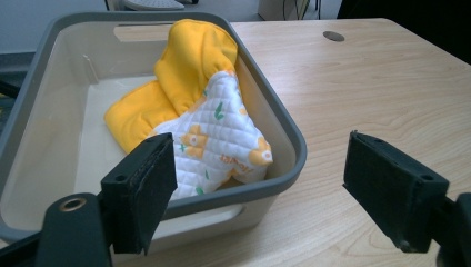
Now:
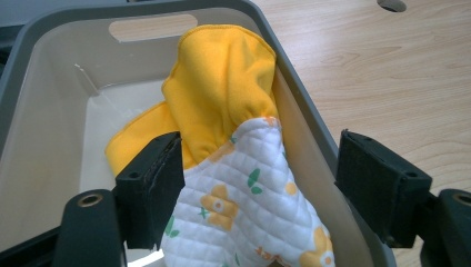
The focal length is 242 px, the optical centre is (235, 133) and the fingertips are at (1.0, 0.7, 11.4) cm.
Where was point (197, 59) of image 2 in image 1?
[182, 39]
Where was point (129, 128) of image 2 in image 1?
[125, 98]
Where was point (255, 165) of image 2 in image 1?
[219, 101]
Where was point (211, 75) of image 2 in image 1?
[191, 48]
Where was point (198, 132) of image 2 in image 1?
[180, 94]
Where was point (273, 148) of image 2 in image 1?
[231, 88]
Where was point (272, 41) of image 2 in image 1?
[235, 38]
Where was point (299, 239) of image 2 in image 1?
[248, 141]
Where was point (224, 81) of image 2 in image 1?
[200, 52]
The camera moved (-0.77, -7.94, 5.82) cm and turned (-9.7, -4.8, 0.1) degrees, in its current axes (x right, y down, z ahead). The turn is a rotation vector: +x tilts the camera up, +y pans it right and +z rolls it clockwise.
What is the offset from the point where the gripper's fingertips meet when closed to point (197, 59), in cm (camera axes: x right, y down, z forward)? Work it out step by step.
In image 1: (182, 39)
Lens distortion: small
Corrected for the turn = (182, 39) rotated by (9.7, 4.8, -0.1) degrees = (199, -10)
Disparity in y = -10 − 59 = -69 px
Pixels from centre = -10 − 133 = -143 px
Depth = (focal length × move down − pixels from centre × move ahead) ÷ disparity = (242 × (-7.94) − (-143) × 5.82) ÷ (-69) = (-1921.48 − (-832.26)) ÷ (-69) = -1089.22 ÷ (-69) = 15.8 cm
Right of the camera = (x − centre x) × depth ÷ focal length = (197 − 235) × 15.8 ÷ 242 = -2.5 cm
Down from the camera = (y − centre y) × depth ÷ focal length = (59 − 133) × 15.8 ÷ 242 = -4.8 cm
Offset = (right, down, depth) − fingertips = (-2.5, -4.8, 15.8) − (1.0, 0.7, 11.4) = (-3.5, -5.5, 4.4) cm
Between the fingers? no
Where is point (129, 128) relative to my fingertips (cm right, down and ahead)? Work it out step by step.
In image 1: (125, 98)
Lens distortion: small
Corrected for the turn = (125, 98) rotated by (9.7, 4.8, -0.1) degrees = (145, 57)
Disparity in y = 57 − 128 = -71 px
Pixels from centre = 57 − 133 = -76 px
Depth = (focal length × move down − pixels from centre × move ahead) ÷ disparity = (242 × (-7.94) − (-76) × 5.82) ÷ (-71) = (-1921.48 − (-442.32)) ÷ (-71) = -1479.16 ÷ (-71) = 20.8 cm
Right of the camera = (x − centre x) × depth ÷ focal length = (129 − 235) × 20.8 ÷ 242 = -9.1 cm
Down from the camera = (y − centre y) × depth ÷ focal length = (128 − 133) × 20.8 ÷ 242 = -0.4 cm
Offset = (right, down, depth) − fingertips = (-9.1, -0.4, 20.8) − (1.0, 0.7, 11.4) = (-10.1, -1.1, 9.4) cm
Between the fingers? no
